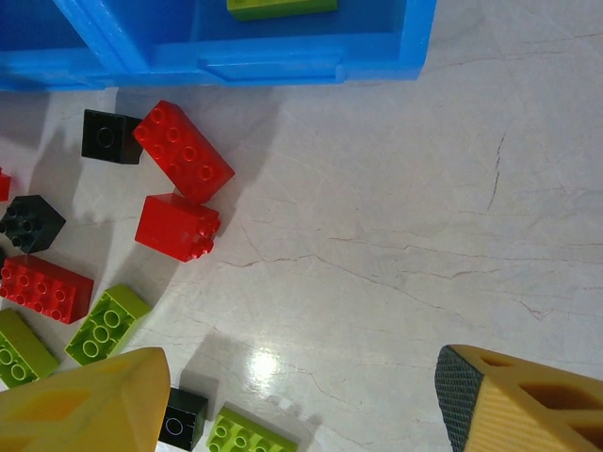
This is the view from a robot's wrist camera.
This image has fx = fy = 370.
<question>Which is the closer of the red block located at (x=193, y=165) and the small black plastic cube brick located at (x=107, y=140) to the gripper's fingertips?</question>
<answer>The red block.</answer>
<question>which way from the lime-green brick located at (x=107, y=329) are the jaws in the image, right or left?</question>
<answer>Right.</answer>
<question>Quick one: in the image, is the green brick located at (x=25, y=362) down or up from the red block located at (x=193, y=165)?</question>
<answer>Down.</answer>
<question>in the frame, does the red block located at (x=193, y=165) sit left or right of the green brick located at (x=25, y=362)?</question>
<answer>Right.</answer>
